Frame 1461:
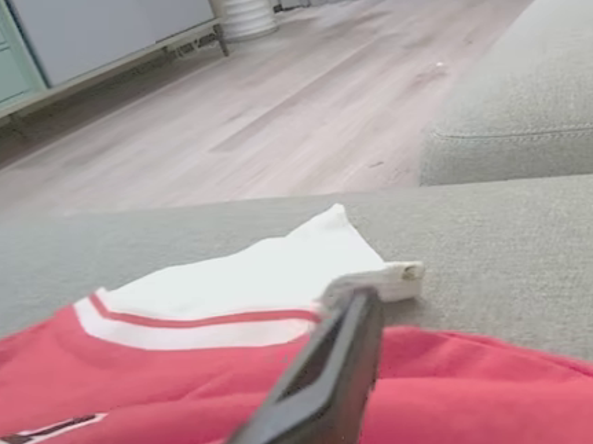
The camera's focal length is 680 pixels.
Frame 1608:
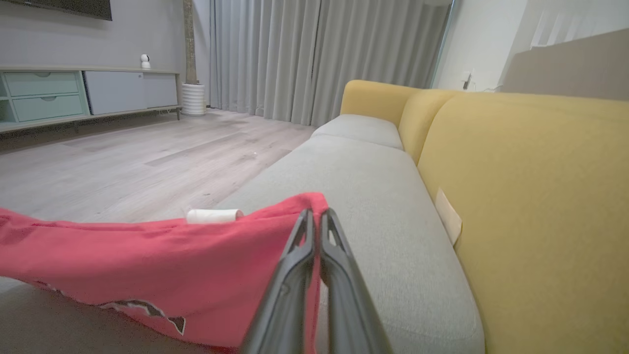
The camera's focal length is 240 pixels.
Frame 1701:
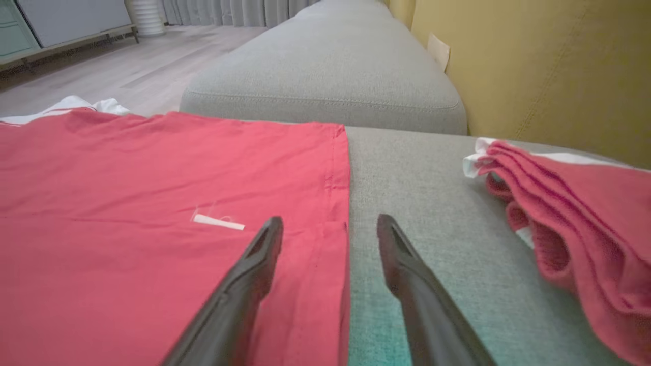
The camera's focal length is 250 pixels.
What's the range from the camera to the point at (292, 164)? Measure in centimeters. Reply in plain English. I'd estimate 19 cm.
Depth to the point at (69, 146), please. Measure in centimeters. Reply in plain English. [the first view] Depth: 248 cm.
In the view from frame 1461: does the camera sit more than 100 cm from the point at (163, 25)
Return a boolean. true
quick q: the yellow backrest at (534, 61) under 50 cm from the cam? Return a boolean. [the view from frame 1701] true
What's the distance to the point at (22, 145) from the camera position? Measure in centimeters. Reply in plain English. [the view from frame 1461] Looks like 265 cm.
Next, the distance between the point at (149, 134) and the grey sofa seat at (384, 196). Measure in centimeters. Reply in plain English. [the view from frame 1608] It's about 224 cm.
